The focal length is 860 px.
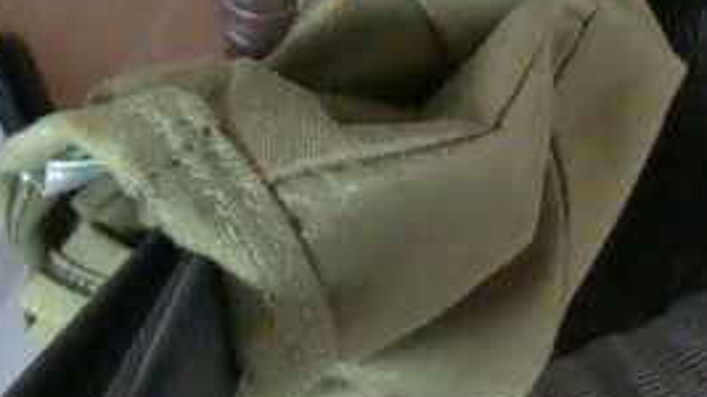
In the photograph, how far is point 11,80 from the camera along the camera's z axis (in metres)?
0.406

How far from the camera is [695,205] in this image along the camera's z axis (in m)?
0.551

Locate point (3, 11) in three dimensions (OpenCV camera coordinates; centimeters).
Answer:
(-23.1, -12.7, 64.5)

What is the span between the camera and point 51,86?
64.5cm

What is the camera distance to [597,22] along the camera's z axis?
162 millimetres

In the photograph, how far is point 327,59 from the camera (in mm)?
147

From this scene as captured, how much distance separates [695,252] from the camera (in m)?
0.525

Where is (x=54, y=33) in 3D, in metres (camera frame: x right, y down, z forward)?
(-0.200, -0.114, 0.646)

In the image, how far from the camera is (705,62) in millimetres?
571

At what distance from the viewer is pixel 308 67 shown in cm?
14.7

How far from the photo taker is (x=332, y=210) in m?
0.121
